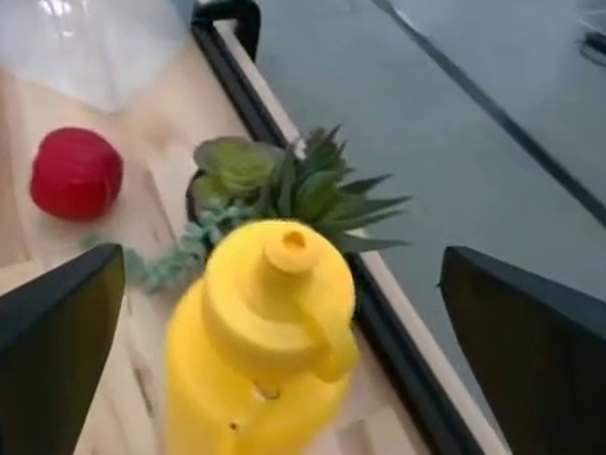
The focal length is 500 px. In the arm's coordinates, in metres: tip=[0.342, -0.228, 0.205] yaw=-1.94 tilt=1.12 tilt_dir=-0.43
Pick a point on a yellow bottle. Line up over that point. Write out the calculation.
Yellow bottle: pixel (260, 317)
Where the gripper would land: (253, 358)
Offset right in the image ≈ 0.001 m
Offset up in the image ≈ 0.009 m
Image right, in the arm's axes = (cos(yaw), sin(yaw)) = (cos(-1.94), sin(-1.94)) = (-0.361, -0.933)
Image up, in the arm's axes = (-sin(yaw), cos(yaw)) = (0.933, -0.361)
Move = offset right × image right + offset up × image up = 0.001 × (-0.361, -0.933) + 0.009 × (0.933, -0.361) = (0.008, -0.004) m
Target = tip + move = (0.342, -0.228) + (0.008, -0.004) = (0.350, -0.232) m
Distance to move = √(0.008² + (-0.004)²) = 0.009 m
Lined up to begin with (within 0.02 m)? 0.009 < 0.02, so yes
